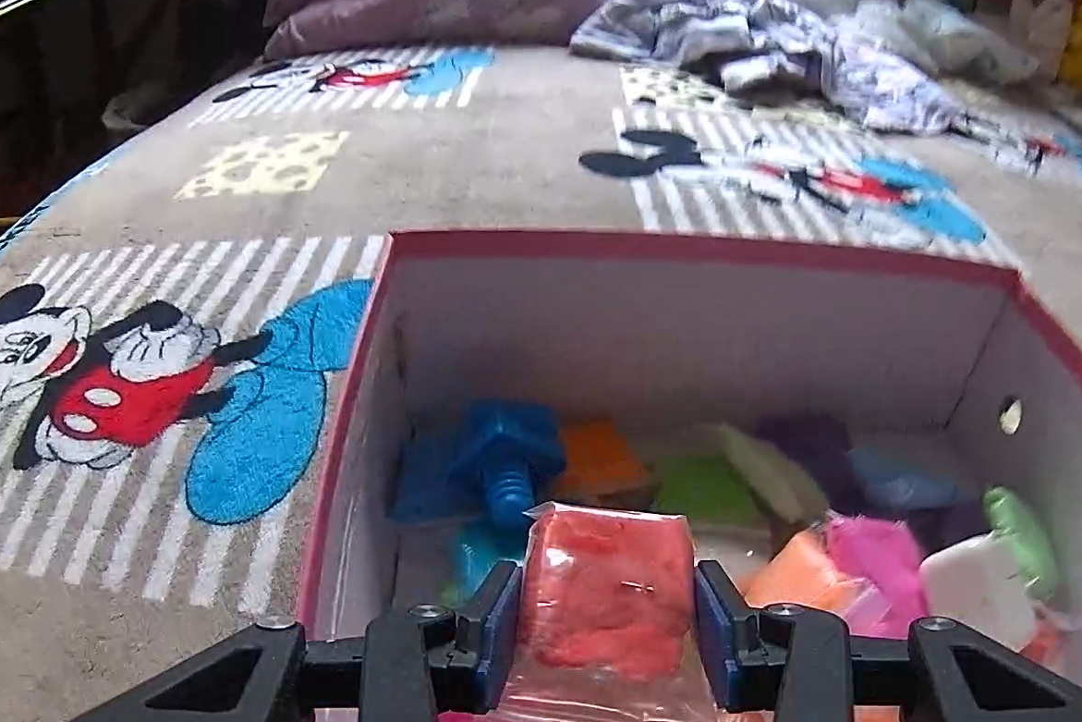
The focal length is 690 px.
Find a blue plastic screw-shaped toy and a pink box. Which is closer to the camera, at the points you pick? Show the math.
Blue plastic screw-shaped toy: at (511, 449), depth ≈ 24.4 cm
Pink box: at (650, 333), depth ≈ 28.6 cm
Comparison: 24.4 < 28.6
Answer: blue plastic screw-shaped toy
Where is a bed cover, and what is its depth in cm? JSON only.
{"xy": [75, 524], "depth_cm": 25.2}
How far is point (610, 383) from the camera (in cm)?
29.9
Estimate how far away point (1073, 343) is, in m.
0.242
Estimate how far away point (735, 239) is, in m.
0.264
